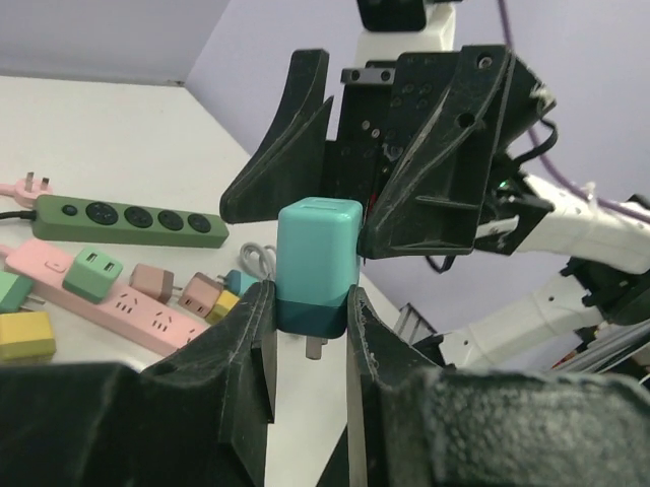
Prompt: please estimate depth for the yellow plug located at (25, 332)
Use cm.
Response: Around 34.8 cm.

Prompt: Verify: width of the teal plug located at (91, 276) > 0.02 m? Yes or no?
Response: yes

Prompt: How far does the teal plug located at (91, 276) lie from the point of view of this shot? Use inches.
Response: Close to 14.9 in.

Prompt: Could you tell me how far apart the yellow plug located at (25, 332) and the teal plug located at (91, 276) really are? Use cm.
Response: It's about 7.0 cm.

